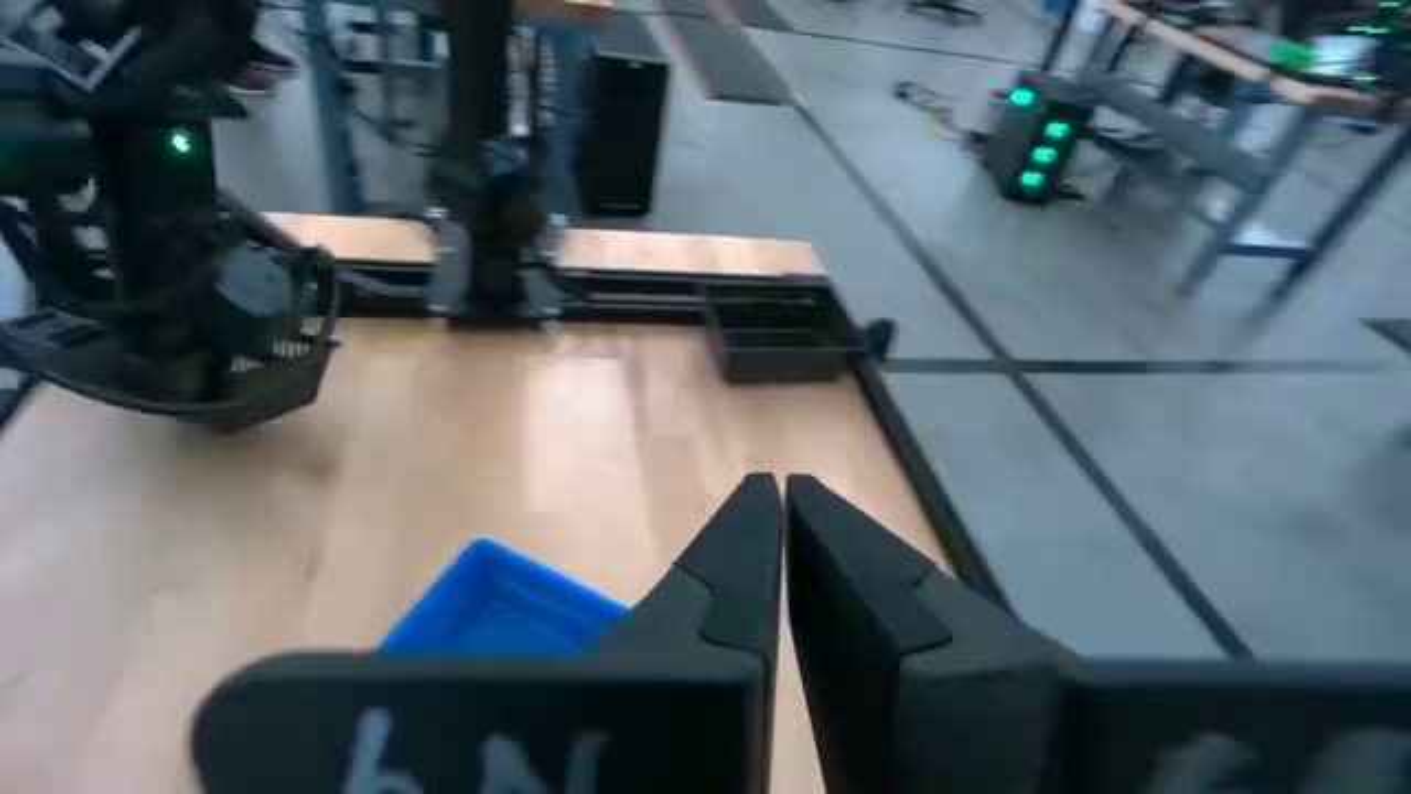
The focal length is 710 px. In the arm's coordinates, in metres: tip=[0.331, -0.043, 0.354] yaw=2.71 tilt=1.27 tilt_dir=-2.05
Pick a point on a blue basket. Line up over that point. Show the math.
Blue basket: pixel (501, 605)
Where the gripper would land: below the picture
Error right in the picture ≈ -0.093 m
Error up in the picture ≈ 0.207 m
Picture right, in the arm's axes = (cos(yaw), sin(yaw)) = (cos(2.71), sin(2.71)) = (-0.908, 0.418)
Picture up, in the arm's axes = (-sin(yaw), cos(yaw)) = (-0.418, -0.908)
Move = error right × picture right + error up × picture up = -0.093 × (-0.908, 0.418) + 0.207 × (-0.418, -0.908) = (-0.002, -0.227) m
Goal = tip + move = (0.331, -0.043) + (-0.002, -0.227) = (0.329, -0.270) m
Length of the move = √((-0.002)² + (-0.227)²) = 0.227 m
Lined up already (within 0.02 m)? 0.227 ≥ 0.02, so no
